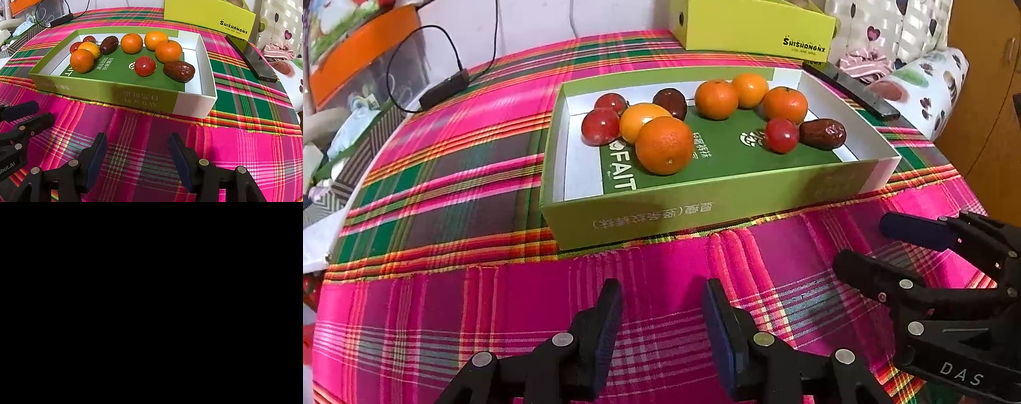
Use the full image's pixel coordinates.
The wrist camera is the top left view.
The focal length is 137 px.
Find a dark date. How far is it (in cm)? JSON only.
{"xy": [179, 71], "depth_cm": 15.7}
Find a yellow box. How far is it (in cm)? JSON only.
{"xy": [207, 12], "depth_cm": 27.8}
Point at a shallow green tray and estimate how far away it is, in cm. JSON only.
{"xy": [105, 91], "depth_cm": 13.9}
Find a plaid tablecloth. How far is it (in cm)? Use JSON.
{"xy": [238, 152], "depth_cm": 10.8}
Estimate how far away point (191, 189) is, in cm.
6.2
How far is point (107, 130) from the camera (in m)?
0.137
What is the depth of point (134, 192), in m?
0.098
